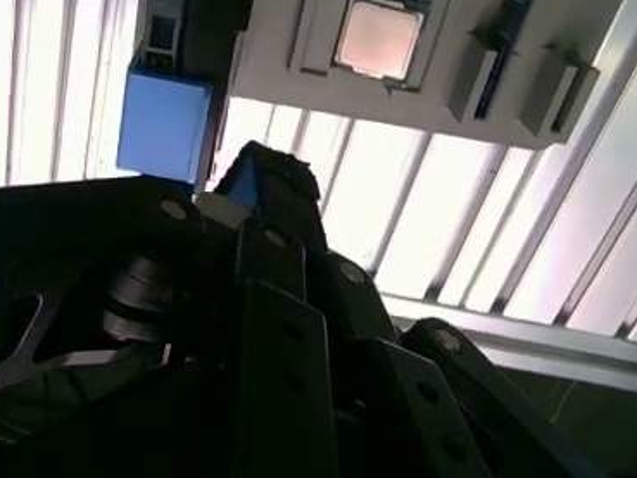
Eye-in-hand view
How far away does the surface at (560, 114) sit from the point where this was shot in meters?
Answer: Depth: 0.32 meters.
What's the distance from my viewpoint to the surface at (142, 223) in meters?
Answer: Depth: 0.10 meters.
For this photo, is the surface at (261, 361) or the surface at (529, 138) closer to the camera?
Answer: The surface at (261, 361).
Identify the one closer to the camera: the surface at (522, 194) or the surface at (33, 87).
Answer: The surface at (33, 87) is nearer the lens.
